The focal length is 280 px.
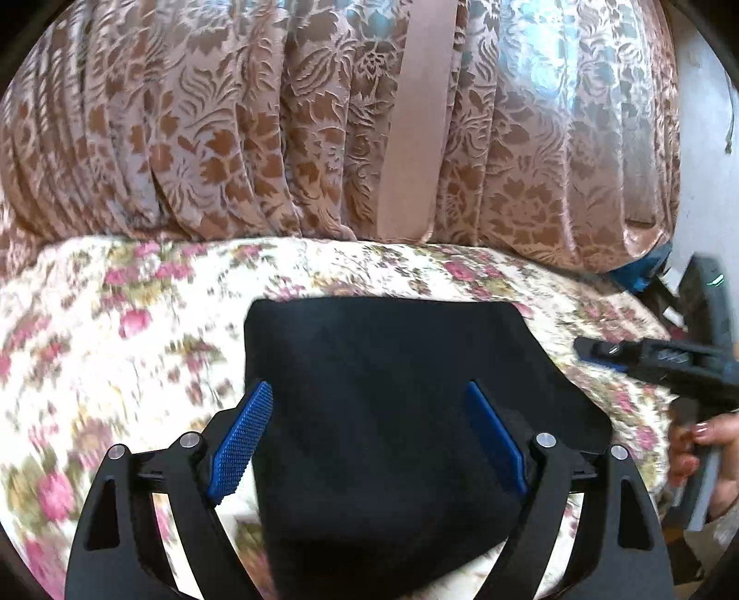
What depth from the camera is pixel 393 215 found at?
53.1 cm

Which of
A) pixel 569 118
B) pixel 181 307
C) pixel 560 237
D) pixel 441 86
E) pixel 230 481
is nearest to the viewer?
pixel 230 481

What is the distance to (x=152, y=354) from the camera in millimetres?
237

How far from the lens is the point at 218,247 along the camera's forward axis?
0.440 m

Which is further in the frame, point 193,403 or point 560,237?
point 560,237

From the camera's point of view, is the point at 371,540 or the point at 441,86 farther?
the point at 441,86

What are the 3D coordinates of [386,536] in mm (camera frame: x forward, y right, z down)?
(142, 11, 148)

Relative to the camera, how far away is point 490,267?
56.7 cm

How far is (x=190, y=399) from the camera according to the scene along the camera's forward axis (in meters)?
0.211

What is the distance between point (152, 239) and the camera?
0.412 metres

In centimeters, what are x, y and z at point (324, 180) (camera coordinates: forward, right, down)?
(44.5, -7.7, -21.8)

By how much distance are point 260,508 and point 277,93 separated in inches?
19.46

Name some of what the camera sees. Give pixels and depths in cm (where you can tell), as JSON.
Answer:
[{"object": "brown patterned curtain", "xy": [277, 139], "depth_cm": 37.5}, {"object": "black pants", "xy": [393, 416], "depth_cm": 22.1}, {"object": "flowered bedspread", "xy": [116, 323]}]

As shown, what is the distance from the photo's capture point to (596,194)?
454mm

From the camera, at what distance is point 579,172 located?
456mm

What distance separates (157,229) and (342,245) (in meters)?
0.361

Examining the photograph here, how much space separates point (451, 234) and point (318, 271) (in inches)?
14.64

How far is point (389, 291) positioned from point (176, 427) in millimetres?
327
